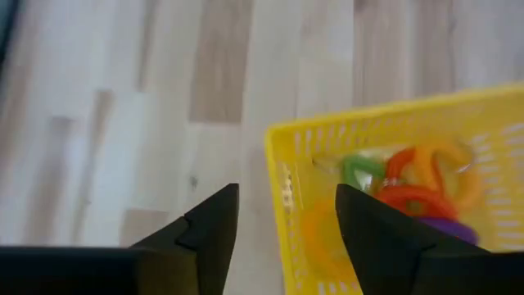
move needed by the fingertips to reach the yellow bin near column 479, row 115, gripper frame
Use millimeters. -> right: 126 millimeters, up: 17 millimeters, forward: 68 millimeters
